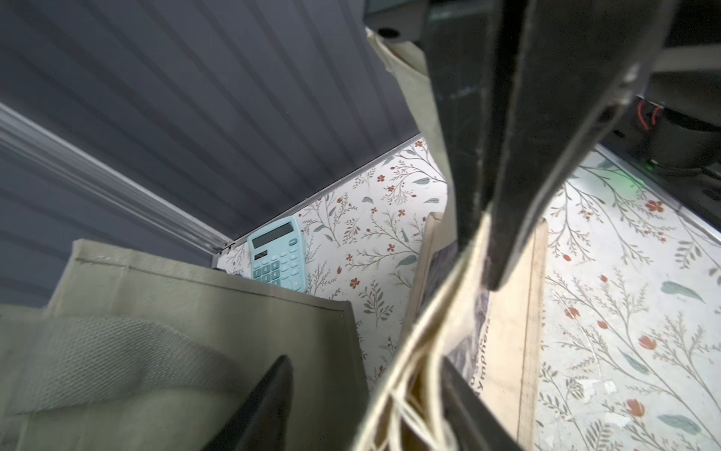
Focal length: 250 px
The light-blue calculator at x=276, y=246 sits 48.8 cm from the camera.
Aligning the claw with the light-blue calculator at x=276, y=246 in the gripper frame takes 16.2 cm to the left and 16.7 cm down.
